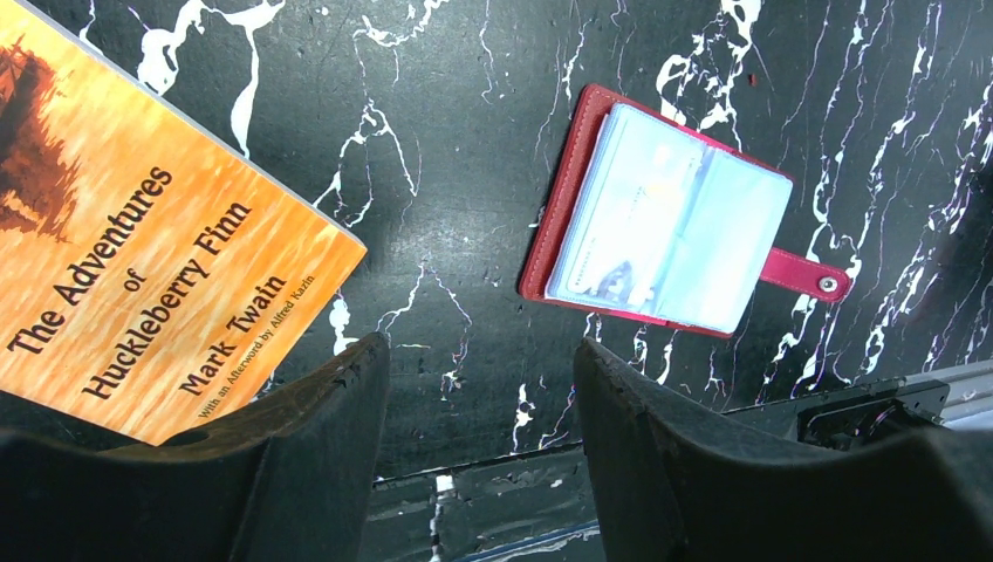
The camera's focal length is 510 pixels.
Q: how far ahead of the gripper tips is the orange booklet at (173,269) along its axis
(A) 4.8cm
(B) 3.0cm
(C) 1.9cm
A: B
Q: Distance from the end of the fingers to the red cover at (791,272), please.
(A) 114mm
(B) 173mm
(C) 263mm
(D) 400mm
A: C
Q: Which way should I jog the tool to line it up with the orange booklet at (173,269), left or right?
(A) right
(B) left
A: B
